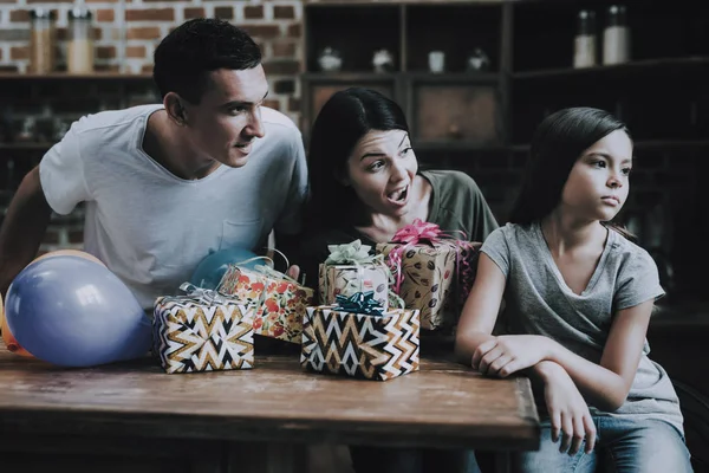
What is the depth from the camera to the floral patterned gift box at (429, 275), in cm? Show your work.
Edge pixels: (428, 222), (428, 330)
Actual span across the view ≈ 21.4 cm
Span in pixels = 330 - 222 = 108 px
Focal length ≈ 750 px
Distance = focal length · actual span / span in pixels = 750 · 21.4 / 108 = 148.6 cm
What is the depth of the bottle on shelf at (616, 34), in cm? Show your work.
Edge pixels: (617, 5), (615, 64)
Actual span across the view ≈ 24.7 cm
Span in pixels = √((617 - 615)² + (64 - 5)²) = 59 px
Distance = focal length · actual span / span in pixels = 750 · 24.7 / 59 = 314.0 cm
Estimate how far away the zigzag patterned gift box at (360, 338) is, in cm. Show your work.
Edge pixels: (301, 341), (420, 346)
Actual span across the view ≈ 20.3 cm
Span in pixels = √((420 - 301)² + (346 - 341)²) = 119 px
Distance = focal length · actual span / span in pixels = 750 · 20.3 / 119 = 127.9 cm
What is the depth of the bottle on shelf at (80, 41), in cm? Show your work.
Edge pixels: (80, 0), (80, 74)
Actual span across the view ≈ 35.0 cm
Span in pixels = 74 - 0 = 74 px
Distance = focal length · actual span / span in pixels = 750 · 35.0 / 74 = 354.7 cm
